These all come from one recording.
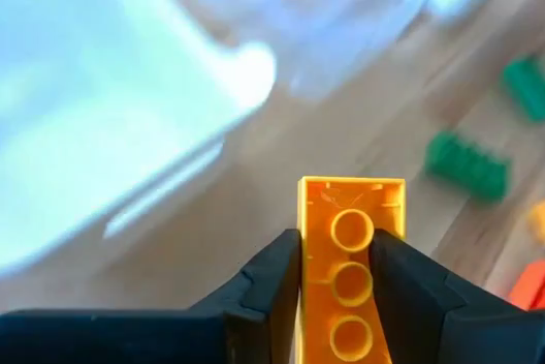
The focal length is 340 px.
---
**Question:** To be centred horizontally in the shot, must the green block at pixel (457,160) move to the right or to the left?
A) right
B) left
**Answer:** B

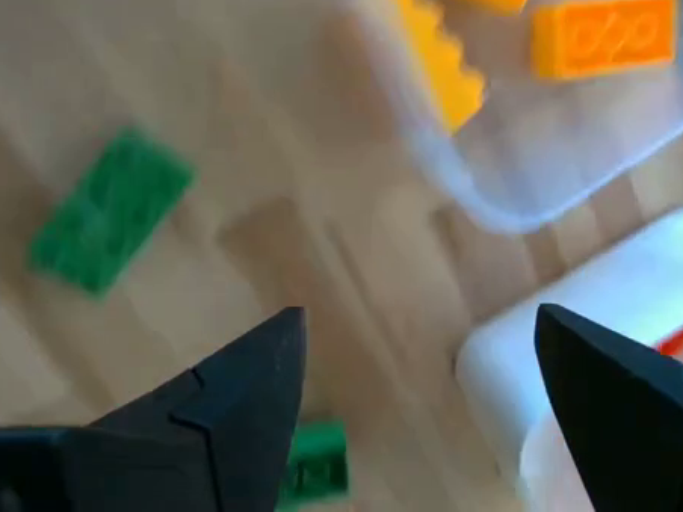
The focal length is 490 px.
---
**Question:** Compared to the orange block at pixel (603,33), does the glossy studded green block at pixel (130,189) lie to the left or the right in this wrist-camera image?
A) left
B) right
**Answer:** A

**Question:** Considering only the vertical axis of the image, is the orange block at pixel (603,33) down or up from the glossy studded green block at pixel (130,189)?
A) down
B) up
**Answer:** B

